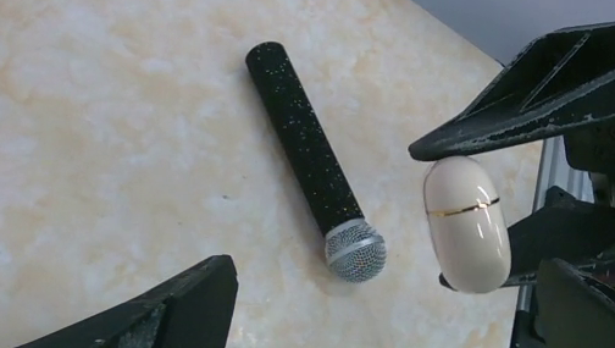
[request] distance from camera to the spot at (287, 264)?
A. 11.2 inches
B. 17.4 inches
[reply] B
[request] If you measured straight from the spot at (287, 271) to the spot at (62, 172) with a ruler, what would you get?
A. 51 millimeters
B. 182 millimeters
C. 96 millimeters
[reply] B
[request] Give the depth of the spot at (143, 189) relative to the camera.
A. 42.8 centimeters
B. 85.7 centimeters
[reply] A
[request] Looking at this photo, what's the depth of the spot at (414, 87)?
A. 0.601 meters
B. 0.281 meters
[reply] A
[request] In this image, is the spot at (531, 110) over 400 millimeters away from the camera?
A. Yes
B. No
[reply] B
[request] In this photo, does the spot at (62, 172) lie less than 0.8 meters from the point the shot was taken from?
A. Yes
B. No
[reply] A
